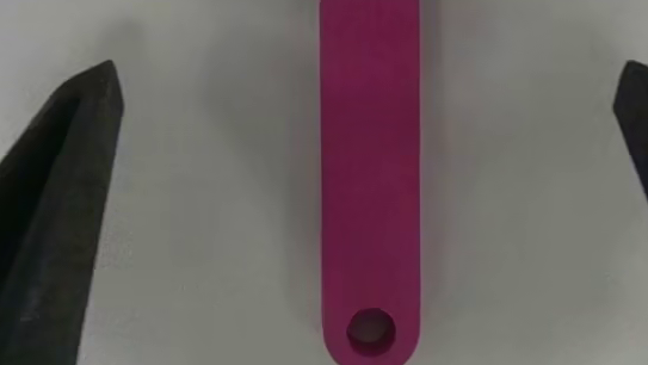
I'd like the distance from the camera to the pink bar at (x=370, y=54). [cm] Somewhere near 13.8 cm.
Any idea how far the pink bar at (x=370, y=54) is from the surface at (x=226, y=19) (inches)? 1.2 in or so.
